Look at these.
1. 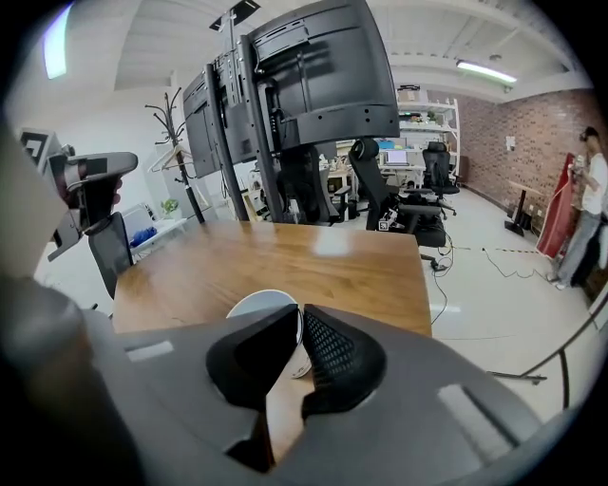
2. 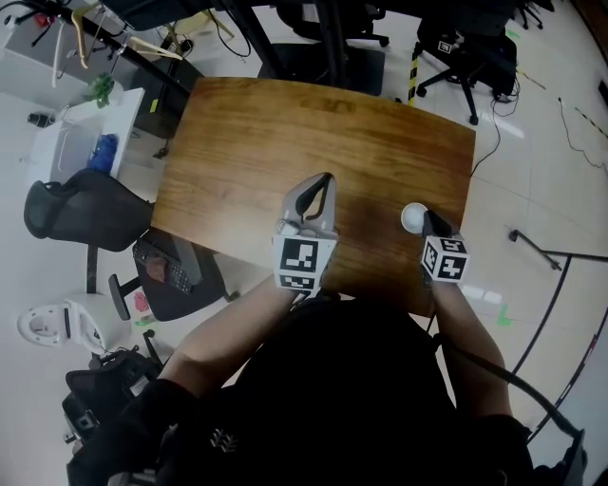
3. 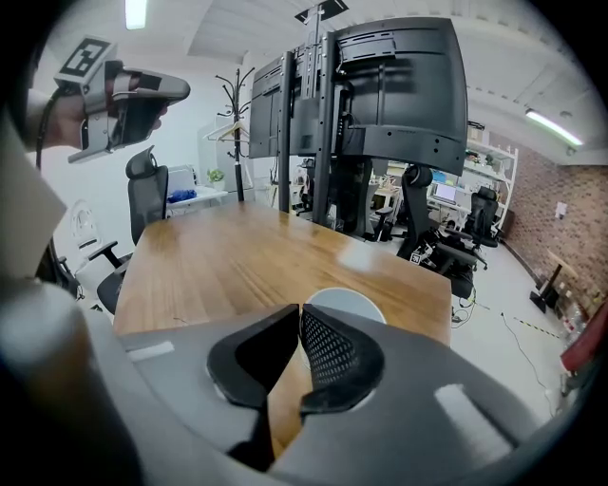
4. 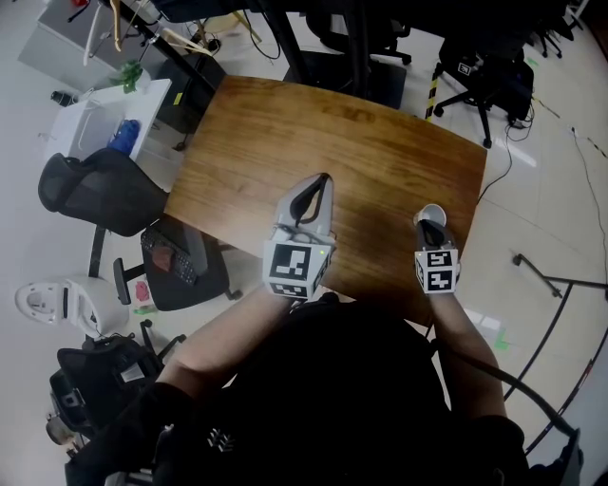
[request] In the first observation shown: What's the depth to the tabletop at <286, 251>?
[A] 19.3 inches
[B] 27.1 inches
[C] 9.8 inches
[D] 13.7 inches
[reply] D
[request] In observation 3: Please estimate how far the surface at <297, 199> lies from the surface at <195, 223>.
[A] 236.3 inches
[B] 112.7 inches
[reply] B
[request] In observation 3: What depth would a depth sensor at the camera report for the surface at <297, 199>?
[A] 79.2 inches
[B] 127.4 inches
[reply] B
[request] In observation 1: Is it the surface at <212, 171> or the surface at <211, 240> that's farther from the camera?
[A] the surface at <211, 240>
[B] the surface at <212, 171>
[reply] B
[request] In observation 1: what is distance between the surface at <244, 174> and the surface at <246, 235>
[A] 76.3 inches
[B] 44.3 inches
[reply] A
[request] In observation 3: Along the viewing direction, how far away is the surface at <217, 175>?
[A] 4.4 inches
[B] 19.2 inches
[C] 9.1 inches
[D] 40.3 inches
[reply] D
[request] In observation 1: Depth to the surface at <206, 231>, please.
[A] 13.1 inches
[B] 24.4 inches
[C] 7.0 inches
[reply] B
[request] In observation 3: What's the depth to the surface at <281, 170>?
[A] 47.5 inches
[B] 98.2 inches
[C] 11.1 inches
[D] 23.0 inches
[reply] D
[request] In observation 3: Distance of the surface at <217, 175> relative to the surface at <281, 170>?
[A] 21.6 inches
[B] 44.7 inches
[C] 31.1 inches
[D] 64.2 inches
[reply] C
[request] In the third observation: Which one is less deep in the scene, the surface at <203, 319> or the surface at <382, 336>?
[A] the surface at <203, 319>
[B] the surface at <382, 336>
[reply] B
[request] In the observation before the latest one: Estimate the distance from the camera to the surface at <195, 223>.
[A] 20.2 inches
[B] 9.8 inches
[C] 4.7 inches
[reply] A
